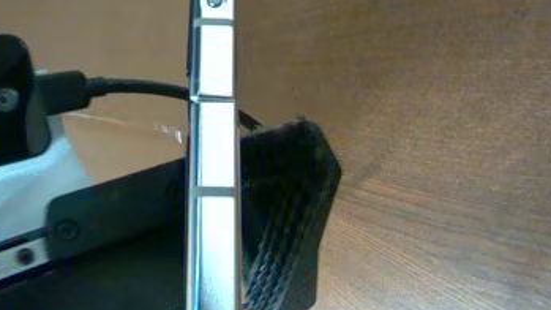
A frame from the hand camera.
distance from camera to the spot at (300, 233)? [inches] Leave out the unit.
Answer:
5.3
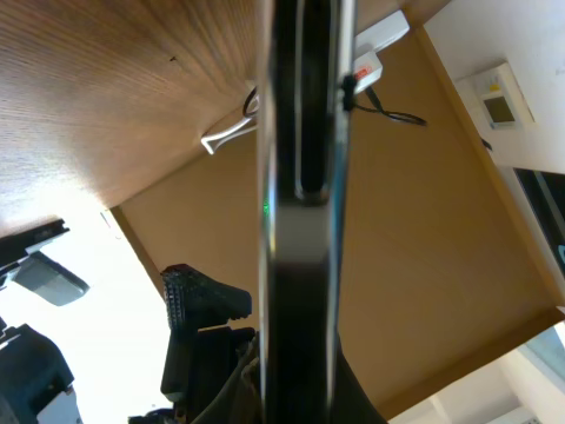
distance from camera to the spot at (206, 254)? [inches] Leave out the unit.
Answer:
37.2
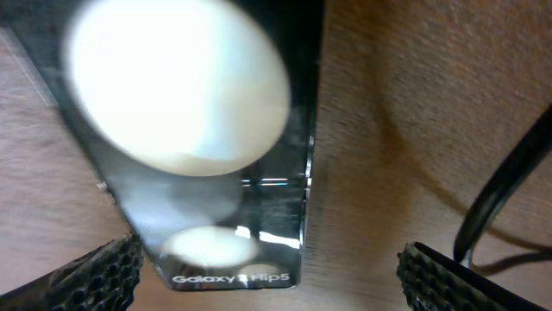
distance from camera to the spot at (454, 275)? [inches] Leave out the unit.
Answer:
2.8
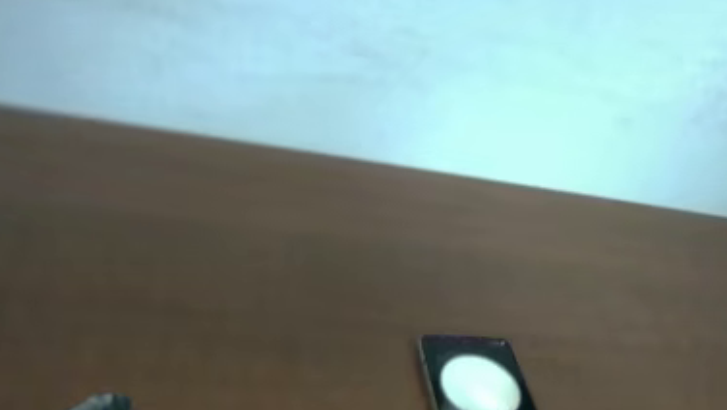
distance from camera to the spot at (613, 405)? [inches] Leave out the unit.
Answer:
17.2
